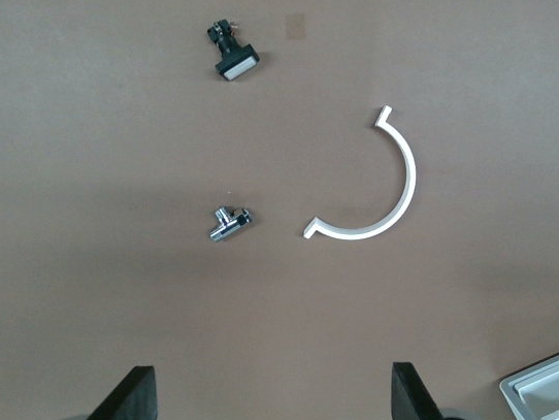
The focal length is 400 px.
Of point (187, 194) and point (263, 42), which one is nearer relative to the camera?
point (263, 42)

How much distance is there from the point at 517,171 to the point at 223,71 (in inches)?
15.39

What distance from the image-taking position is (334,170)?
522 millimetres

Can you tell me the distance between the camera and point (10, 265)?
23.38 inches

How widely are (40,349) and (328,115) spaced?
552 millimetres

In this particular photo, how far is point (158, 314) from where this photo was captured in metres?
0.588

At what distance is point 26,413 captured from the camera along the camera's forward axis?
2.119 ft

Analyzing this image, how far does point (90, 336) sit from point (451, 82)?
0.618 m

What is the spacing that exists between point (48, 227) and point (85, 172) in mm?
99

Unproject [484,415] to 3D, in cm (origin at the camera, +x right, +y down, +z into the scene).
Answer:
(30.9, 31.0, 57.4)

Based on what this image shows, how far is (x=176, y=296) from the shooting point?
58.0 centimetres

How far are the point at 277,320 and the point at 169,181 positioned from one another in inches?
9.71

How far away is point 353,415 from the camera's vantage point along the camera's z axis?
23.39 inches

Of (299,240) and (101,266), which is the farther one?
(101,266)

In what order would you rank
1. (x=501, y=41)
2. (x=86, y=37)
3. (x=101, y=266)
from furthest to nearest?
(x=101, y=266), (x=86, y=37), (x=501, y=41)

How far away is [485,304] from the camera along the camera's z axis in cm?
53.9

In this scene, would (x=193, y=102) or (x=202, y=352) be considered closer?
(x=193, y=102)

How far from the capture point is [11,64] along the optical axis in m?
0.534

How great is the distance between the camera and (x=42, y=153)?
1.819 ft

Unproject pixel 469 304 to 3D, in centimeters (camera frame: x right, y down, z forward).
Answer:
(26.7, 13.3, 54.2)

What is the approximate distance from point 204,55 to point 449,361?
539mm

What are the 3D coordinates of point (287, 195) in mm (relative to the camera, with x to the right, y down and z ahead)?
(11, -19, 534)

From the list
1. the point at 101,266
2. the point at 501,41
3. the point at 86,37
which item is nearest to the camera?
the point at 501,41
